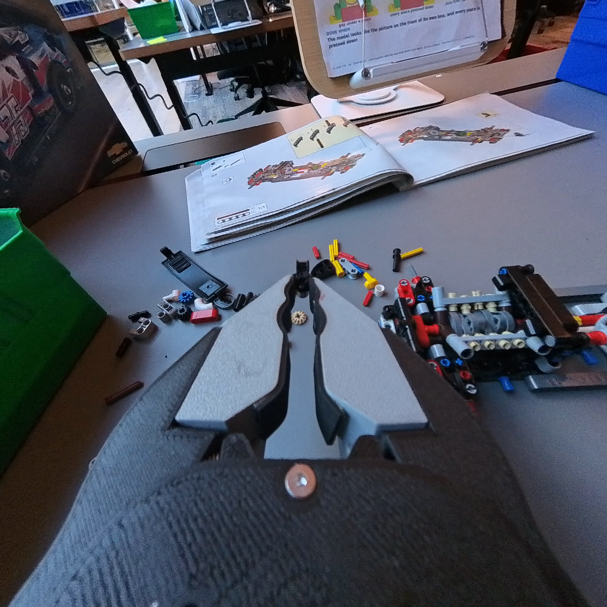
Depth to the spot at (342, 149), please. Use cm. About 35.4 cm.
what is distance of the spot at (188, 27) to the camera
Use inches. About 48.9 in.
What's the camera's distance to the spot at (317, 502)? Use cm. About 4.7 cm.
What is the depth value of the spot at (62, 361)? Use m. About 0.197 m.
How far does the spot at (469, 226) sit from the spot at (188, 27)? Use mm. About 1761 mm.
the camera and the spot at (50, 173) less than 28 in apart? Yep.
